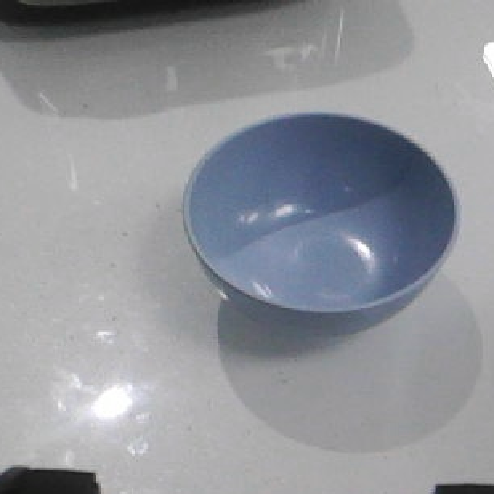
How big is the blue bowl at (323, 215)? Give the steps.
Actual size ≈ 13.0 cm
Edges: (184, 197), (448, 244)
Size in the image = sqrt((448 - 184)^2 + (244 - 197)^2) = 268 px
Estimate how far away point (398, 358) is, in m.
0.40
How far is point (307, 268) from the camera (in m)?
0.43
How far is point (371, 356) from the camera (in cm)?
39.9
